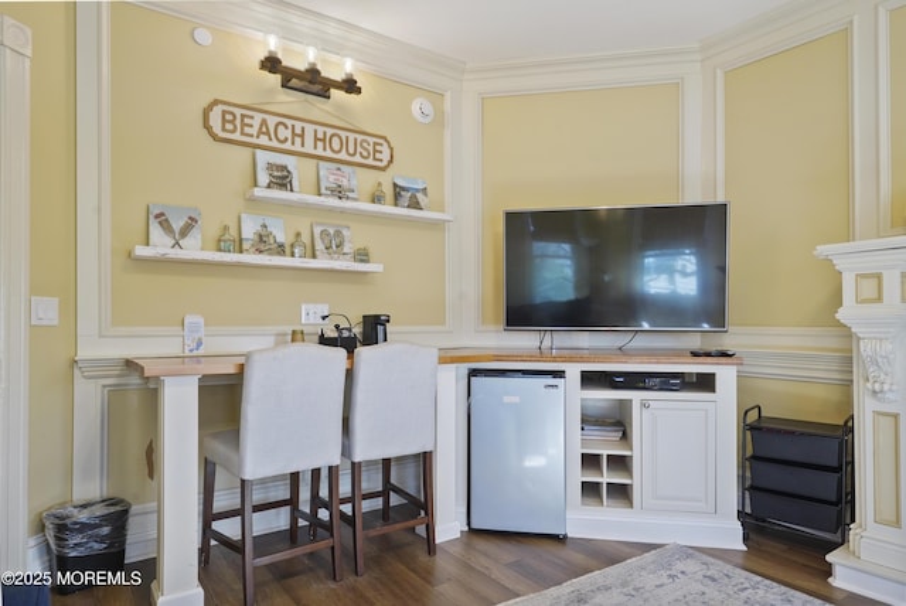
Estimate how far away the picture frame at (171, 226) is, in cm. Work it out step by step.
Edges: (147, 226), (201, 226)
True size ≈ 26.6 cm
Size in pixels = 201 - 147 = 54 px
Focal length ≈ 540 px
Distance = focal length × true size / size in pixels = 540 × 26.6 / 54 = 266.0 cm
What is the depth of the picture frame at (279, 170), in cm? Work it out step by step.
Edges: (254, 171), (298, 171)
True size ≈ 24.2 cm
Size in pixels = 298 - 254 = 44 px
Distance = focal length × true size / size in pixels = 540 × 24.2 / 44 = 297.0 cm
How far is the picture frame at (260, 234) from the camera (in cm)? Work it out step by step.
Edges: (240, 234), (285, 234)
True size ≈ 24.7 cm
Size in pixels = 285 - 240 = 45 px
Distance = focal length × true size / size in pixels = 540 × 24.7 / 45 = 296.4 cm
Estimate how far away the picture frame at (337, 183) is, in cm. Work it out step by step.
Edges: (317, 180), (357, 180)
True size ≈ 23.1 cm
Size in pixels = 357 - 317 = 40 px
Distance = focal length × true size / size in pixels = 540 × 23.1 / 40 = 311.9 cm
